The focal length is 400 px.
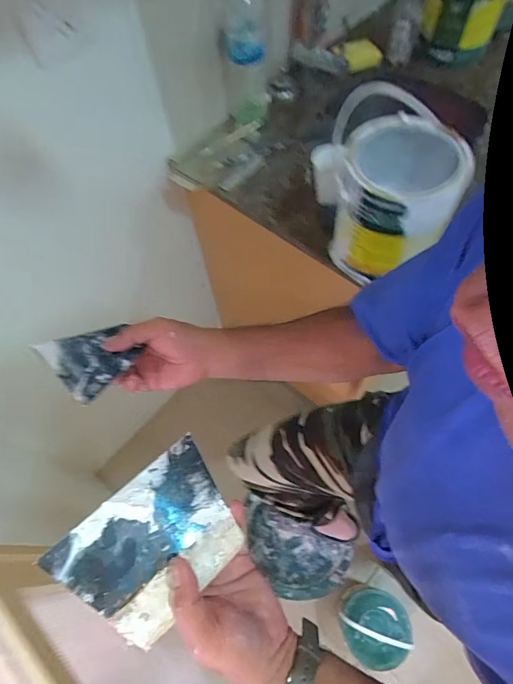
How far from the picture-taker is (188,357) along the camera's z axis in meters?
0.425

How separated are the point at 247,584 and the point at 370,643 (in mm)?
883

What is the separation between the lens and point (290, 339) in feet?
1.474

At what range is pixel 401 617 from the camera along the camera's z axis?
1029 millimetres

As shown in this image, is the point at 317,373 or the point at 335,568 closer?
the point at 317,373

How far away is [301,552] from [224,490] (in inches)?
14.72

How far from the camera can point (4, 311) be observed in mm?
858

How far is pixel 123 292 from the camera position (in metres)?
1.001

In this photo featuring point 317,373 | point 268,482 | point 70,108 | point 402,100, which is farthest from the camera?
point 70,108

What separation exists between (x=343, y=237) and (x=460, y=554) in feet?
1.648

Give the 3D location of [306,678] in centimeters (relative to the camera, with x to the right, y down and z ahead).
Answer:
(3.7, 25.2, 29.8)

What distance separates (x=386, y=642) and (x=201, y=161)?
117.8 centimetres

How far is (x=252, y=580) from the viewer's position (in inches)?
13.27

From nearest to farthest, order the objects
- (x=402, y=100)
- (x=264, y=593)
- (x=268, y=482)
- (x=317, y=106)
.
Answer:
1. (x=264, y=593)
2. (x=402, y=100)
3. (x=268, y=482)
4. (x=317, y=106)

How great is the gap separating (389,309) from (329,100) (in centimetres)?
79.7

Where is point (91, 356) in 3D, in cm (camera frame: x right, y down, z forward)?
(-16.5, 1.5, 39.9)

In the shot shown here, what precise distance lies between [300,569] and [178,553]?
799 millimetres

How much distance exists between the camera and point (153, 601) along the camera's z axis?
0.991ft

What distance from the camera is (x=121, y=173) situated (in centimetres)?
94.8

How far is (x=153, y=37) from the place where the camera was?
72.6 centimetres

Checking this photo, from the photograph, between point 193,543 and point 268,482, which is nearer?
point 193,543

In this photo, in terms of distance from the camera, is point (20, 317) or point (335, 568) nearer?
point (20, 317)

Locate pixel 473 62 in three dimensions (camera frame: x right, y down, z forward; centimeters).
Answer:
(55.3, -71.3, 101.8)
